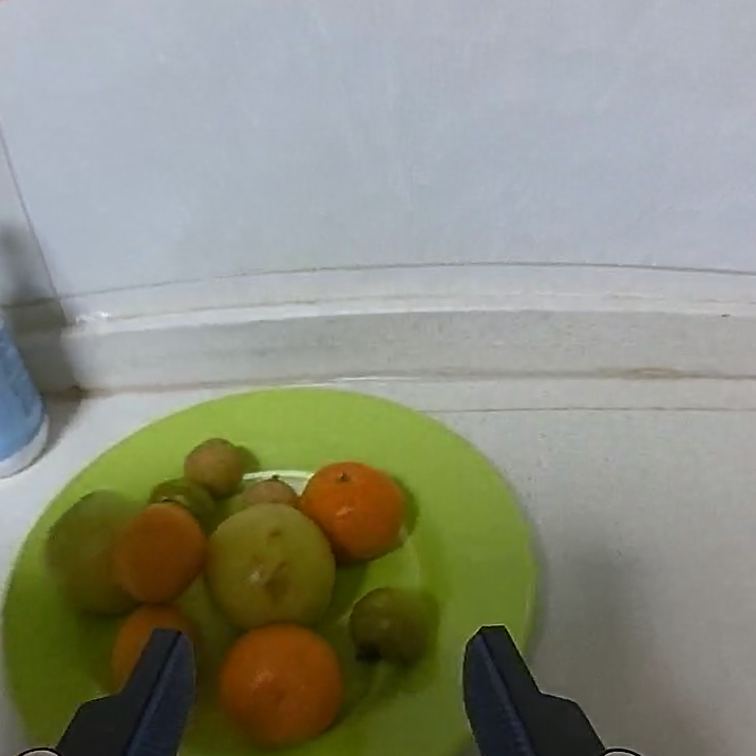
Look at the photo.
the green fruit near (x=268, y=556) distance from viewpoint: 0.218 metres
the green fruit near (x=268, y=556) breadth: 0.045 metres
